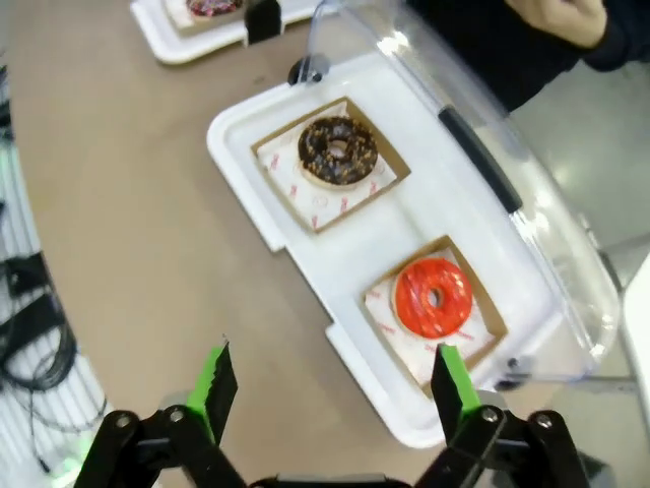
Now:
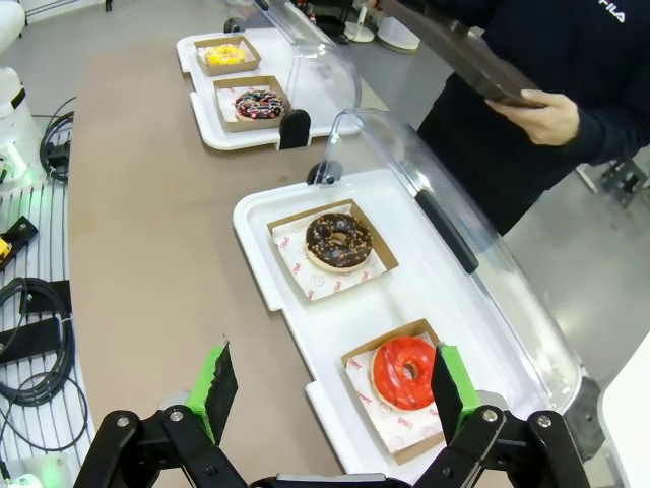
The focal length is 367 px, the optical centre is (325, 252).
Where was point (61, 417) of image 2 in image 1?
[81, 392]
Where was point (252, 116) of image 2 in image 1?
[209, 14]
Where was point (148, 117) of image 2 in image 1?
[89, 43]
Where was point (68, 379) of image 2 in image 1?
[77, 352]
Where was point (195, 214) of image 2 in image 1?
[164, 147]
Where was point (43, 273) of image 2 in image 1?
[22, 246]
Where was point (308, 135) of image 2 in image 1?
[280, 23]
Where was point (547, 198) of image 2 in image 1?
hidden
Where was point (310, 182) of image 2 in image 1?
[292, 82]
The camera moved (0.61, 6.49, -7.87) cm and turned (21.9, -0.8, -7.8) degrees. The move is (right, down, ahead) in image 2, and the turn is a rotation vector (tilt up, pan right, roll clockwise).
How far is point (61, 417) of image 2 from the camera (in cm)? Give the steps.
In image 1: (81, 392)
Lens distortion: too large to triangulate
Depth ≈ 43.1 cm
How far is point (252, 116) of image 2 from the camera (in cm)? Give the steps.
In image 1: (209, 14)
Lens distortion: too large to triangulate
Depth ≈ 60.8 cm
